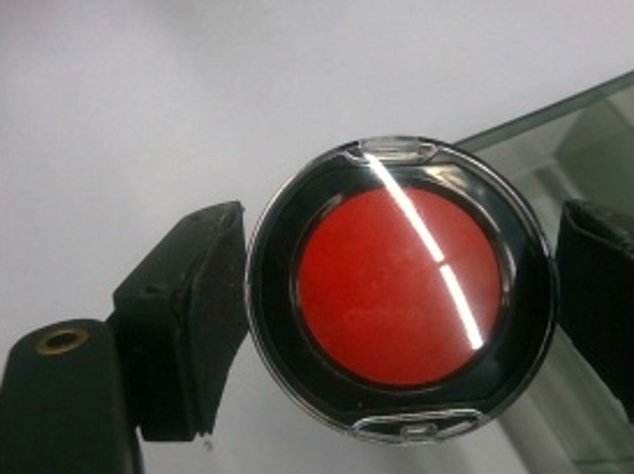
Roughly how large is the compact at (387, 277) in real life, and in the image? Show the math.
Real span: about 5.4 cm
Endpoints: (290, 180), (511, 401)
Span in pixels = sqrt((511 - 290)^2 + (401 - 180)^2) = 313 px
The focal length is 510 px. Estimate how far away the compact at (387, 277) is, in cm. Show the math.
Depth = focal length * real span / span in pixels = 510 * 5.4 / 313 = 8.8 cm
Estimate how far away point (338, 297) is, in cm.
8.7
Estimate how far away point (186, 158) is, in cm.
19.2
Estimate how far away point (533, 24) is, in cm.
23.8
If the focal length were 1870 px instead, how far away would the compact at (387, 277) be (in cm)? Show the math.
Depth = focal length * real span / span in pixels = 1870 * 5.4 / 313 = 32.3 cm
